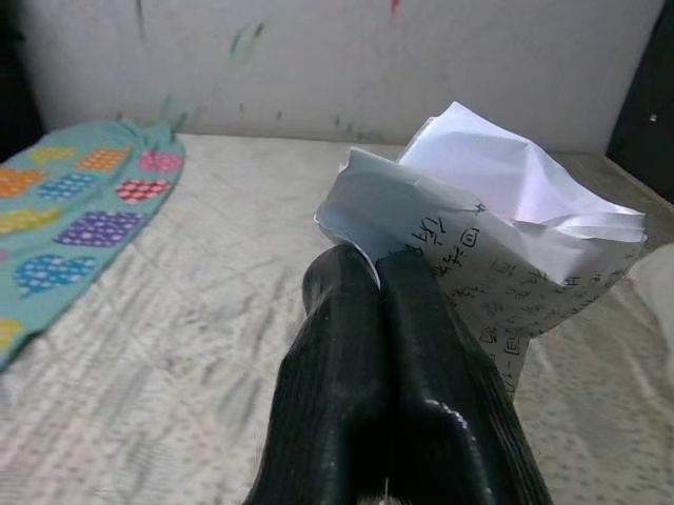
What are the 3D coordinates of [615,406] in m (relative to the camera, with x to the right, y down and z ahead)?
(0.351, 0.197, 0.538)

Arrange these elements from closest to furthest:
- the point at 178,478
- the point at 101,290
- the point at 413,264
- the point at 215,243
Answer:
the point at 413,264
the point at 178,478
the point at 101,290
the point at 215,243

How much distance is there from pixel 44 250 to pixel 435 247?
85.3cm

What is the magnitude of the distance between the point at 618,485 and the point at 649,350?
258mm

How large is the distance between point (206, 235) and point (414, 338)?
2.653 feet

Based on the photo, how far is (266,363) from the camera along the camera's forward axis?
56.7 cm

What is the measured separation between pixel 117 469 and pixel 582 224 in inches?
19.83

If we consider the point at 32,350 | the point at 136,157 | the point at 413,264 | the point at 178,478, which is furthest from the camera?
the point at 136,157

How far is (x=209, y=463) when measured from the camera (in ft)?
1.478

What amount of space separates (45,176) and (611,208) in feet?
3.815

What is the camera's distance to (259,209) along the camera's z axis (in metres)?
0.915

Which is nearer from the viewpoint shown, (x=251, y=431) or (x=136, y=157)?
(x=251, y=431)

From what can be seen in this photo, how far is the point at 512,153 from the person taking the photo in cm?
10.8

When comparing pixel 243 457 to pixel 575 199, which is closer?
pixel 575 199

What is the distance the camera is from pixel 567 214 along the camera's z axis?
0.099m

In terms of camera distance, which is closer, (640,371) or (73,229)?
(640,371)

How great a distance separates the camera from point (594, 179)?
111.9cm

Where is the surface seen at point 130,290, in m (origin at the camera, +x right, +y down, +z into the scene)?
(-0.328, 0.065, 0.682)

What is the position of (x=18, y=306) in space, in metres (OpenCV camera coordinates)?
(-0.472, 0.084, 0.638)

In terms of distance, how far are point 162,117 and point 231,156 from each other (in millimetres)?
331

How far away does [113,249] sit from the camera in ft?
2.537

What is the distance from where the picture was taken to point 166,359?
0.566 metres

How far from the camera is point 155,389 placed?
52.6cm
